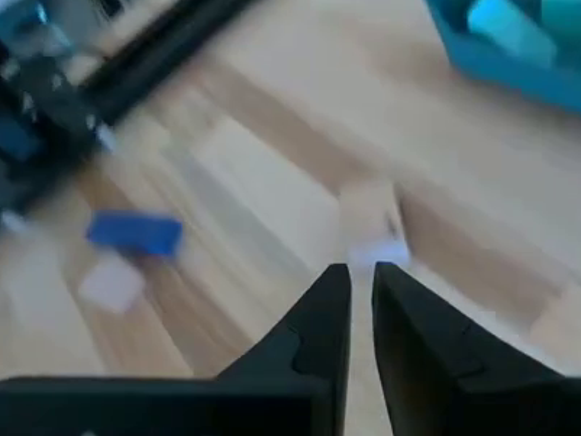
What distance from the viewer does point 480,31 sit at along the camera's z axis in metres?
0.29

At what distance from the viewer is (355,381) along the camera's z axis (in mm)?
244

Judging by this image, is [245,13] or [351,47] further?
[245,13]

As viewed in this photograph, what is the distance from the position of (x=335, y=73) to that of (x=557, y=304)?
249mm

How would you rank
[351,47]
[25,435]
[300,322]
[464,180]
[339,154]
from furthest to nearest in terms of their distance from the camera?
[351,47]
[339,154]
[464,180]
[300,322]
[25,435]

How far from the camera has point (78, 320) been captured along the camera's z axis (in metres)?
0.35

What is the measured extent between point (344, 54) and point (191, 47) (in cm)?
18.0

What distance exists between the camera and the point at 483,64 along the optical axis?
0.29 m

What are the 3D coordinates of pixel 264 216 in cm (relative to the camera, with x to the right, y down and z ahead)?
(-1.8, -0.1, 33.2)

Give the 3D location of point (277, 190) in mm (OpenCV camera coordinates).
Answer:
(-9, -20, 340)

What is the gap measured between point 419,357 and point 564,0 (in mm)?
294

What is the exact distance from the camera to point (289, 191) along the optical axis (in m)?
0.34

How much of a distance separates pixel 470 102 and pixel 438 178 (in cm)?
6.7

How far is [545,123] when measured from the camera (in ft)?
0.91

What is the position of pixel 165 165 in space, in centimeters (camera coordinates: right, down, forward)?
(-10.8, -4.6, 41.0)

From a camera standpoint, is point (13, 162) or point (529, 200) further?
point (13, 162)

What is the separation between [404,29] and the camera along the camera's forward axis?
38.0 centimetres

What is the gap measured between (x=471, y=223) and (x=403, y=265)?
4.6 centimetres

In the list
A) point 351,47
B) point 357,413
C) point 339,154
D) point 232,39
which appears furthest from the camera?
point 232,39

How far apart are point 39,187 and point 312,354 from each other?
1.399ft

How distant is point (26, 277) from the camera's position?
40.5 cm

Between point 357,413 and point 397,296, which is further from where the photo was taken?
point 357,413

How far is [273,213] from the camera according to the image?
0.33 meters
